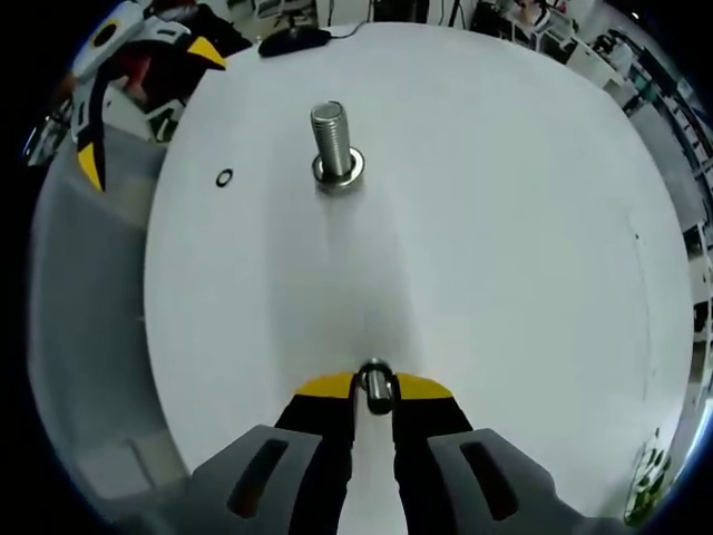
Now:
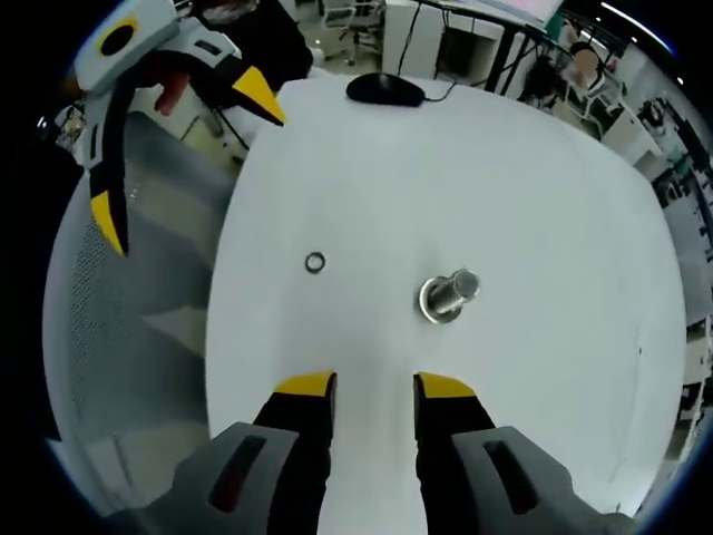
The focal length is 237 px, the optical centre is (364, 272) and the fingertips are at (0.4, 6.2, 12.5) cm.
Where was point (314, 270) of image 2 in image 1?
[222, 184]
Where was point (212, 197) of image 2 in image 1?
[148, 171]
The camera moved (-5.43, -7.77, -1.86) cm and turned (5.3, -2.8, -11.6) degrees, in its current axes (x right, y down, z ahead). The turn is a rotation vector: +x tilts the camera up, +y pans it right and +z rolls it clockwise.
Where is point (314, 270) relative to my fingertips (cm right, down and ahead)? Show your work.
Same point in image 1: (222, 184)
Lens distortion: too large to triangulate
Depth by eye ≈ 19.8 cm
Right of the camera = (x - centre x) × depth / focal length = (314 - 364) × 19.8 / 237 = -4.2 cm
Down from the camera = (y - centre y) × depth / focal length = (270 - 272) × 19.8 / 237 = -0.2 cm
From the fingertips = (right, down, depth) - fingertips = (-4.2, -0.2, 19.8) - (0.4, 6.2, 12.5) = (-4.6, -6.4, 7.3) cm
Between the fingers? no
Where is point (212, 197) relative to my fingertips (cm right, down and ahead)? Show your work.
Same point in image 1: (148, 171)
Lens distortion: too large to triangulate
Depth by eye ≈ 22.0 cm
Right of the camera ≈ -17.4 cm
Down from the camera ≈ -8.5 cm
From the fingertips = (right, down, depth) - fingertips = (-17.4, -8.5, 22.0) - (0.4, 6.2, 12.5) = (-17.8, -14.7, 9.5) cm
Between the fingers? no
